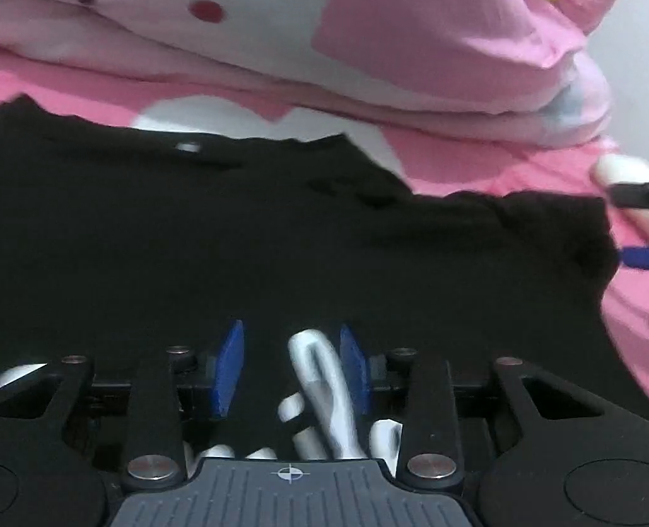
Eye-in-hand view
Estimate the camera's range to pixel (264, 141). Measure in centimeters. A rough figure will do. 28cm, roughly.
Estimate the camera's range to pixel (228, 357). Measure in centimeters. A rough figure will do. 11cm, roughly.
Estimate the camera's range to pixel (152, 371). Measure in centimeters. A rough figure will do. 9cm, roughly.
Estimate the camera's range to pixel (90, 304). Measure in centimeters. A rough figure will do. 17cm, roughly.
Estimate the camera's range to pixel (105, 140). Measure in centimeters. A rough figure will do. 23cm, roughly.
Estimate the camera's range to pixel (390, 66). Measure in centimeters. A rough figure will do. 27cm, roughly.
